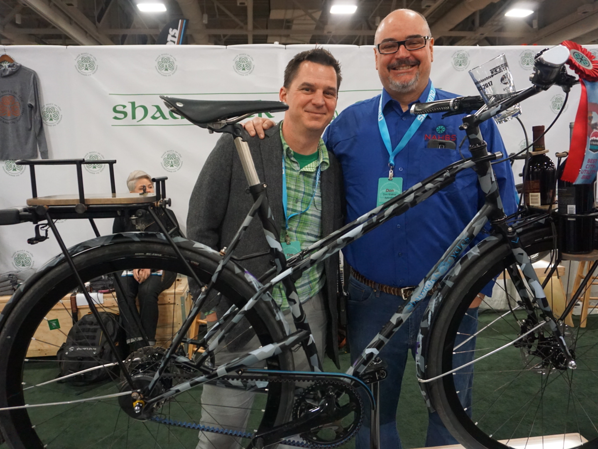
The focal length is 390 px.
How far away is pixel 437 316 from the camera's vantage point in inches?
43.1

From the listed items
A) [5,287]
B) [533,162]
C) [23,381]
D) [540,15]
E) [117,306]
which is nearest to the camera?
[23,381]

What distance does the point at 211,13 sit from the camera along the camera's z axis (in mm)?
8672

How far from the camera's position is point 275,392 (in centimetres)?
111

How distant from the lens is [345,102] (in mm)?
3311

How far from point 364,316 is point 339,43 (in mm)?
9573

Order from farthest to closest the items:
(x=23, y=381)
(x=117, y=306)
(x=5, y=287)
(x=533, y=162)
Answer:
(x=5, y=287) → (x=533, y=162) → (x=117, y=306) → (x=23, y=381)

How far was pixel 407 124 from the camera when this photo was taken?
1.38 metres

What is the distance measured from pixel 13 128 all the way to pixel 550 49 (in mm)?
3729

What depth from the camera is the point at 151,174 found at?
129 inches

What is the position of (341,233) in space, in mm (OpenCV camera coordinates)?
(123, 25, 1113)

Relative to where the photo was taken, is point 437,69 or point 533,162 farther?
point 437,69

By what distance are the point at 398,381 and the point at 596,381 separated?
185 cm

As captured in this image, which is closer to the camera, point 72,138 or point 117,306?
point 117,306

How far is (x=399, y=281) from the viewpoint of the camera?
136 cm

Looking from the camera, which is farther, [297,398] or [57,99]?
[57,99]

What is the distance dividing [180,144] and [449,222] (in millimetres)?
2559

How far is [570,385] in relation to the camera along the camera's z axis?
1197 mm

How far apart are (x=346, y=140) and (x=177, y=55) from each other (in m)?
2.39

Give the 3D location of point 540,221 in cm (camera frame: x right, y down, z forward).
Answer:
(69, -1, 109)

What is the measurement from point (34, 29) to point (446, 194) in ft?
29.0

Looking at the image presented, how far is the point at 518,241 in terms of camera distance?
1.08 m

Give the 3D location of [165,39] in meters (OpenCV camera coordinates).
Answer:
(-1.31, -1.81, 3.80)
